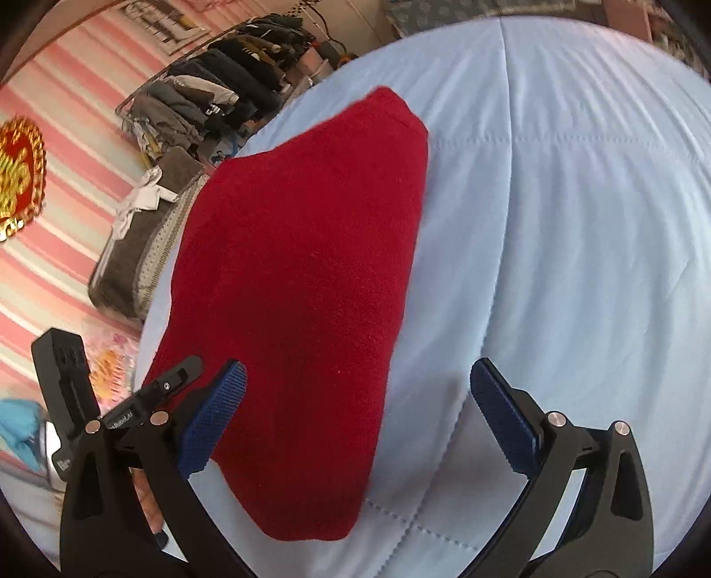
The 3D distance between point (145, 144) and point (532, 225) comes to 68.1 in.
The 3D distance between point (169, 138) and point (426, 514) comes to 65.0 in.
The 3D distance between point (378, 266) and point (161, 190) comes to 49.1 in.
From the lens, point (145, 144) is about 40.8 in away.
